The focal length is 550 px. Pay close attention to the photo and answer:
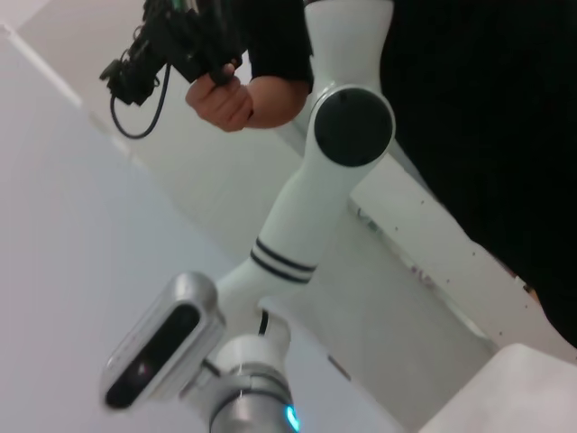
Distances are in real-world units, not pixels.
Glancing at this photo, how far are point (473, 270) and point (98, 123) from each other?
1.48 meters

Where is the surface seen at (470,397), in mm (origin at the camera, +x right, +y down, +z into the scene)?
(241, 229, 712)

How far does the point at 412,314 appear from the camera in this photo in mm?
1943

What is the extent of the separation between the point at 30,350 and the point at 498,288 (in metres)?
1.56

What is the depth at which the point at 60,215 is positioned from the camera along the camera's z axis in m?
0.71

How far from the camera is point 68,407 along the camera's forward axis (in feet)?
2.34

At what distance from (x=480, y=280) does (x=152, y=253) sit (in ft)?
4.70

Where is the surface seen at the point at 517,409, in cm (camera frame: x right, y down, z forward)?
(26.0, 21.1, 61.3)

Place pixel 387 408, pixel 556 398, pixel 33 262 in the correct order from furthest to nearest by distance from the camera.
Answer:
pixel 387 408, pixel 33 262, pixel 556 398

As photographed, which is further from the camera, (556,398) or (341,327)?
(341,327)

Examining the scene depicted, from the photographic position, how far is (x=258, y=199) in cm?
191.3

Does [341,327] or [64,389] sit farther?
[341,327]

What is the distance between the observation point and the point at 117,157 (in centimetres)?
71.1

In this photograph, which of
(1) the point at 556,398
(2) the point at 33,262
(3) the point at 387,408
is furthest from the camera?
(3) the point at 387,408

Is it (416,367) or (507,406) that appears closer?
(507,406)

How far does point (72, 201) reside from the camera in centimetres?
71.0

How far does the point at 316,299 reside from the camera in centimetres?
184.5

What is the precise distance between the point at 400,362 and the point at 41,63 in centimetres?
151.9

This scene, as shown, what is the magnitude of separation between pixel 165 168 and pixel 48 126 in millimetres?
1159

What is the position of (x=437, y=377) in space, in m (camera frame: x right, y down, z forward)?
(0.534, 0.546, 1.905)

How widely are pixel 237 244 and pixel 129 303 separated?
3.716ft

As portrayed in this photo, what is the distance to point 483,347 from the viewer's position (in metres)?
1.97

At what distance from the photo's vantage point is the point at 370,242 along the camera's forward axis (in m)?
1.99
